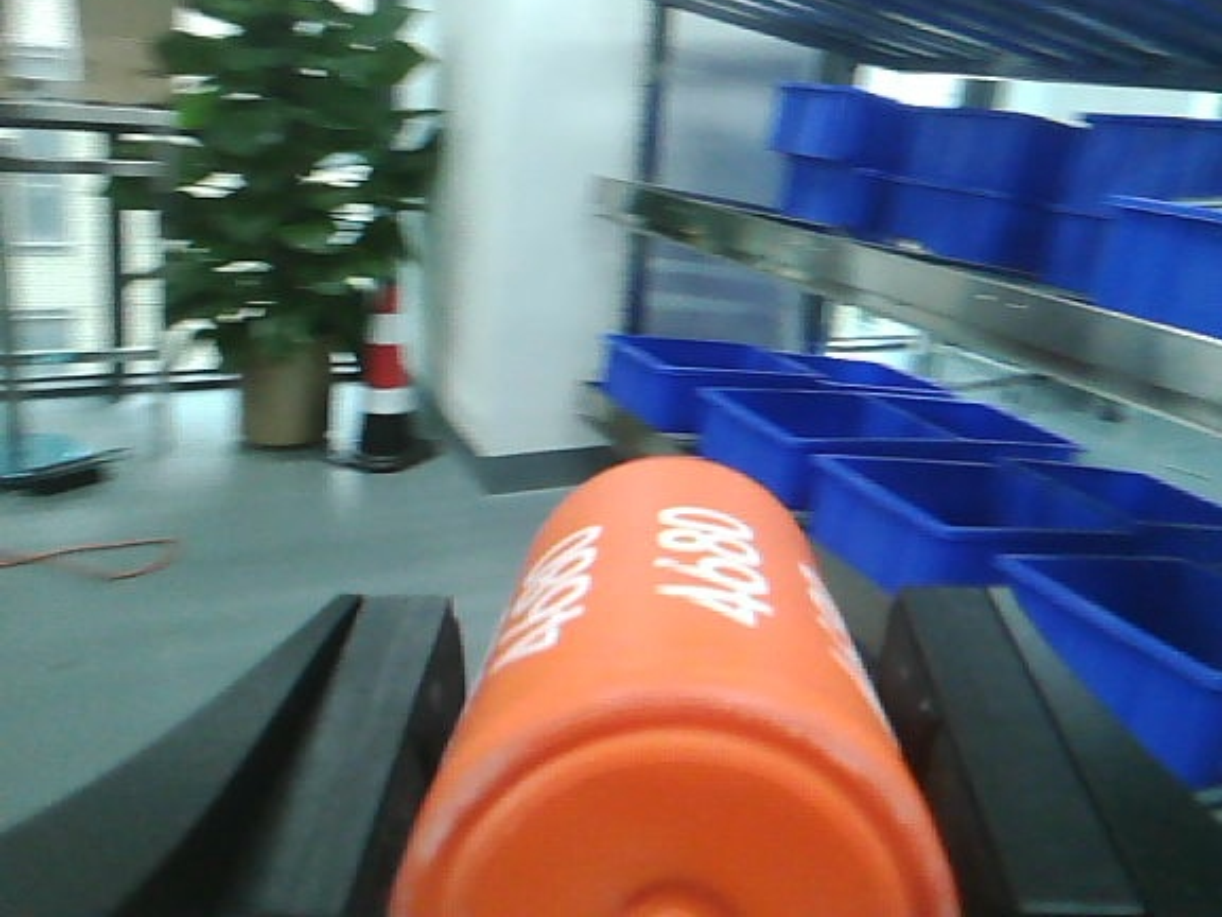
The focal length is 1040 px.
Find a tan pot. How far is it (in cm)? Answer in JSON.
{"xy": [285, 395], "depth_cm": 269.7}
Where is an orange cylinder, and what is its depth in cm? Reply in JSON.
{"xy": [671, 748], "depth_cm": 8.2}
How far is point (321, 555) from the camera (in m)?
2.236
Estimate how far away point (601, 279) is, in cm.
259.1
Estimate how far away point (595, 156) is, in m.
2.515
